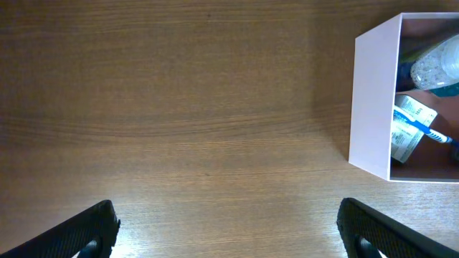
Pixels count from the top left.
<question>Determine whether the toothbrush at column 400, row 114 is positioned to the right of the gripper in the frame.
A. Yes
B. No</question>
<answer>A</answer>
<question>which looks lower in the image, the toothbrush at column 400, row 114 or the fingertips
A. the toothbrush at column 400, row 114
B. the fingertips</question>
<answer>B</answer>
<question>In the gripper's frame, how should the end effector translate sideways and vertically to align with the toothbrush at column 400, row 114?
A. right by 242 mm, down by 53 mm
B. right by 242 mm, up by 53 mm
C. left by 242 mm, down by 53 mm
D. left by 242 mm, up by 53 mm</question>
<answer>A</answer>
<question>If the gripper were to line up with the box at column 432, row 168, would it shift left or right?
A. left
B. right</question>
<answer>B</answer>
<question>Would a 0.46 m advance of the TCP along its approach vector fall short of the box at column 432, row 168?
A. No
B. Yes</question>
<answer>A</answer>
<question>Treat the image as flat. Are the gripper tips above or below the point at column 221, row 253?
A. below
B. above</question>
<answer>B</answer>
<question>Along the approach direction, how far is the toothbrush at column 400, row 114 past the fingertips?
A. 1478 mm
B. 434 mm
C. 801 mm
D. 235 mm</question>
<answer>D</answer>
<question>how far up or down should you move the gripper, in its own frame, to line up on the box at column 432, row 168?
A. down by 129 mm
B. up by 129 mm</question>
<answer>A</answer>
